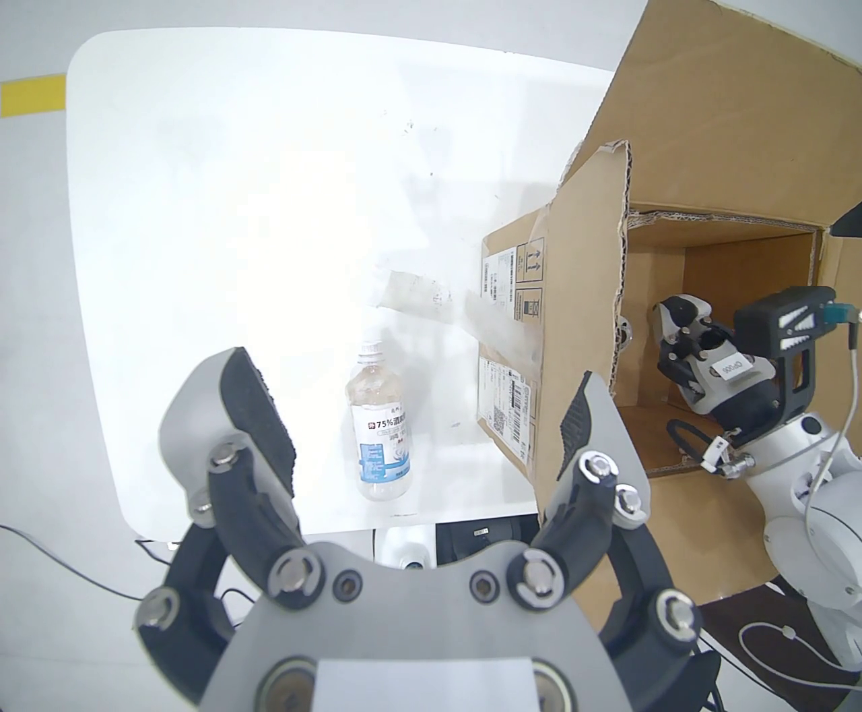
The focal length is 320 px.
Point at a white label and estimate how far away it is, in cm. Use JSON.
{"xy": [378, 426], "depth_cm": 35.1}
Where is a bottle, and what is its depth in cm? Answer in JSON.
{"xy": [372, 392], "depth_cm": 35.1}
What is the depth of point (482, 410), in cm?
40.8
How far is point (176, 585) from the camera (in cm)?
7.0
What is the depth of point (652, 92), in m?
0.186
